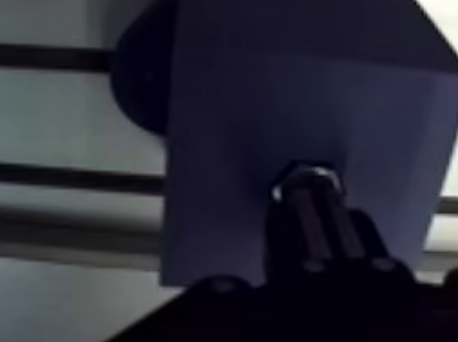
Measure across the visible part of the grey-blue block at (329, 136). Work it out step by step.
Actual span ~ 7.4 cm
Endpoints: (167, 125), (454, 145)
Span in pixels = sqrt((454 - 167)**2 + (145 - 125)**2) = 288 px
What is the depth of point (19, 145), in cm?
25.7
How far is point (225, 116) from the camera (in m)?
0.17
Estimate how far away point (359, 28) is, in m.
0.18
